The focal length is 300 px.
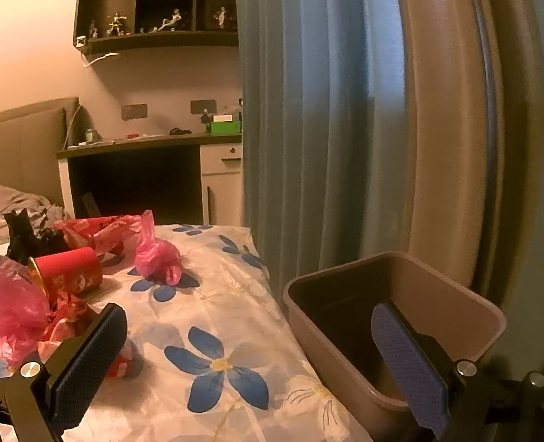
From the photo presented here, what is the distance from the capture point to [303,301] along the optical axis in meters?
0.394

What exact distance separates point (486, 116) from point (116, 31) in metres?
1.917

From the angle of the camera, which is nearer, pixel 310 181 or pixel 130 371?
pixel 130 371

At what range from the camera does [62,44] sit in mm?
1340

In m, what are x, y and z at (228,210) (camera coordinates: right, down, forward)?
(-0.225, -0.056, 1.531)

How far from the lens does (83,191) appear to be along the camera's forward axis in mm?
1393

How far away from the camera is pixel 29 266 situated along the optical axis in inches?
10.05

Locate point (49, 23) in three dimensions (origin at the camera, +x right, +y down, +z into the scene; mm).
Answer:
(-1435, -1330, 1242)

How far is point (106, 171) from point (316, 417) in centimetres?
167.8

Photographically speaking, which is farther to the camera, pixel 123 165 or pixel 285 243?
pixel 123 165

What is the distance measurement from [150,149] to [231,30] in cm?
88.1

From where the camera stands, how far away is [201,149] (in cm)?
140.1

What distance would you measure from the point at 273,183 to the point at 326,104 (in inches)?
17.07

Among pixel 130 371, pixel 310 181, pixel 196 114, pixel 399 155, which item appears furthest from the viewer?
pixel 196 114

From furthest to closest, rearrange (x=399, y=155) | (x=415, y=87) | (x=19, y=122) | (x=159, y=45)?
(x=159, y=45) > (x=19, y=122) > (x=399, y=155) > (x=415, y=87)

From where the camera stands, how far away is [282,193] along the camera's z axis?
1.067 m

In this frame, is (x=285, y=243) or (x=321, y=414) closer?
(x=321, y=414)

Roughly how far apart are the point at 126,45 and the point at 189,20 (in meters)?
0.417

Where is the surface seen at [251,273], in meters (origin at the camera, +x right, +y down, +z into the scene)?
(-0.031, 0.081, 0.458)

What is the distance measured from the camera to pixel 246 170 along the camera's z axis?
1.400 m

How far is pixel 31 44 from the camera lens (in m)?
1.236

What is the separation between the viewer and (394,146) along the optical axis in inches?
24.23

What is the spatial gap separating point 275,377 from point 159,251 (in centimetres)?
20.8
